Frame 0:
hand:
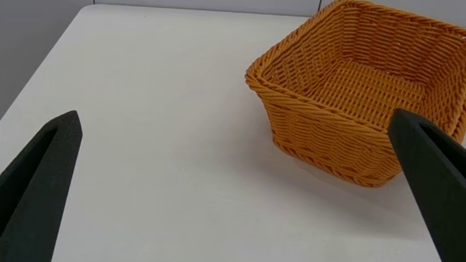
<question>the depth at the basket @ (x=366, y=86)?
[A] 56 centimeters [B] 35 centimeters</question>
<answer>[A]</answer>
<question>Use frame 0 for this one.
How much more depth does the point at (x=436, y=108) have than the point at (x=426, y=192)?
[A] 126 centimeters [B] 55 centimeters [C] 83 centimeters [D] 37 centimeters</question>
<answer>[D]</answer>
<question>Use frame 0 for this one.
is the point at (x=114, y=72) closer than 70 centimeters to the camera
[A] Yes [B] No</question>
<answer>[A]</answer>
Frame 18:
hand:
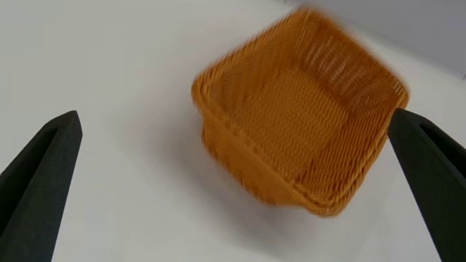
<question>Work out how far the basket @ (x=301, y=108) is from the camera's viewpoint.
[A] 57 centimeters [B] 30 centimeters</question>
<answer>[A]</answer>
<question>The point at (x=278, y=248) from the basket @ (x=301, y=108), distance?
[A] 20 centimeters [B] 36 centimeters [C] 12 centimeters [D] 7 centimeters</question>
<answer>[A]</answer>
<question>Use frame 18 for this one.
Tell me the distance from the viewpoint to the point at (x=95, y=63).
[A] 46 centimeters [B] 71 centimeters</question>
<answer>[A]</answer>
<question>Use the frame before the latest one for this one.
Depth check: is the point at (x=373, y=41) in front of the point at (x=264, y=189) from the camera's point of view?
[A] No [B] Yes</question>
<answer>[A]</answer>
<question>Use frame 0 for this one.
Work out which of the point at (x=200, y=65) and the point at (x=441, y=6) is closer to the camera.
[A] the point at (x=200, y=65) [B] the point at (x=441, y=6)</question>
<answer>[A]</answer>
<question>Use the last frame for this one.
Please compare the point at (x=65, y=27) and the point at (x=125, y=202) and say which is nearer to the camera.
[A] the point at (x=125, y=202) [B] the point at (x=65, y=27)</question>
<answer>[A]</answer>
